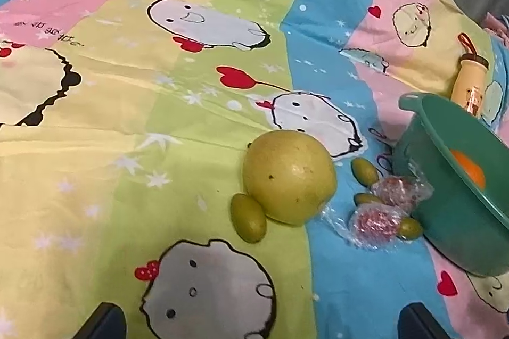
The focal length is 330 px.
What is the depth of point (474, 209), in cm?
20.8
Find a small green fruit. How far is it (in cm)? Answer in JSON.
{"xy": [248, 218], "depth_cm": 18.7}
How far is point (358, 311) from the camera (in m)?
0.189
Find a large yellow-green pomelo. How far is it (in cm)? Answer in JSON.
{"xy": [289, 176], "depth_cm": 18.3}
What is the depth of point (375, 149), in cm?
32.1
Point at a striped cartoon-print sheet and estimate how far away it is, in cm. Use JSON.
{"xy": [62, 163], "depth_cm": 16.8}
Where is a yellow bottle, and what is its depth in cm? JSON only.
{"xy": [469, 80], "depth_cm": 50.8}
